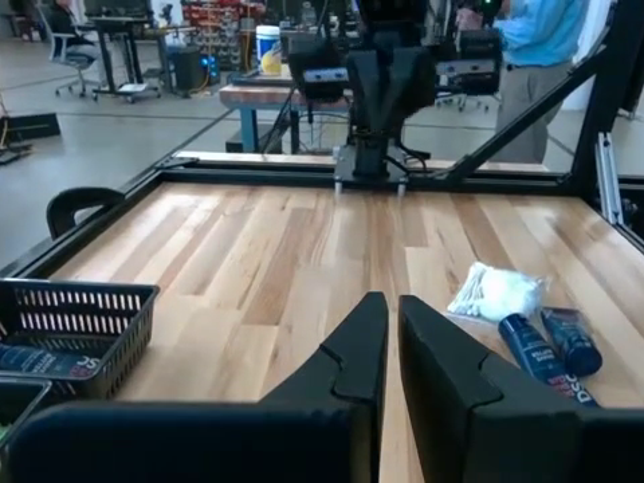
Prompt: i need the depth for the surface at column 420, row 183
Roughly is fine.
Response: The surface at column 420, row 183 sits about 74 centimeters away.

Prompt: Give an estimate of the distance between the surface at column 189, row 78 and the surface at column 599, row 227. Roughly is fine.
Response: Somewhere around 517 centimeters.

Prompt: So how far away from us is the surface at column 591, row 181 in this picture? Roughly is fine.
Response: Its depth is about 69 centimeters.

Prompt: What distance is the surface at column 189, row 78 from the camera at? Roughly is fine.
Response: I'd say 505 centimeters.

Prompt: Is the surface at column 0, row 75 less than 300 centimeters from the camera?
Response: No

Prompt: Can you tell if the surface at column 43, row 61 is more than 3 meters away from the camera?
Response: Yes

